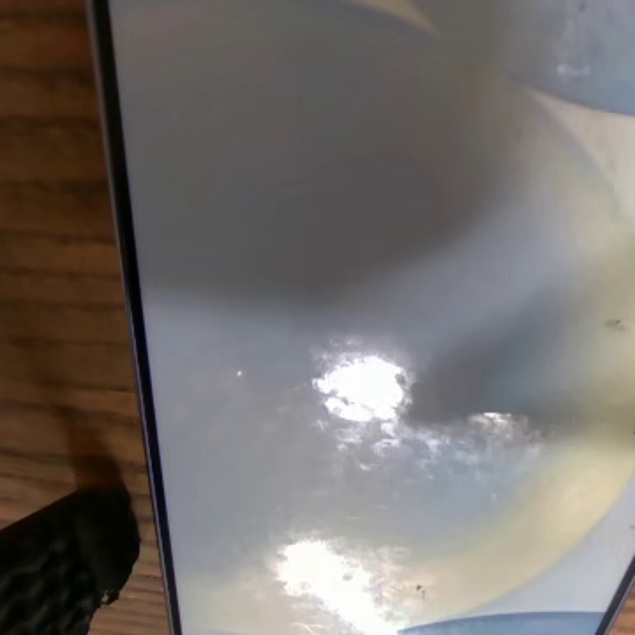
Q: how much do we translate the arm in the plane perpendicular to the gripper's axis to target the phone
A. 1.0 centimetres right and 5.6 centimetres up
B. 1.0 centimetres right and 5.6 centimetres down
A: A
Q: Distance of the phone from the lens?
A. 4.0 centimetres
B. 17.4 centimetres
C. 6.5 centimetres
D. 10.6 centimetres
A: C
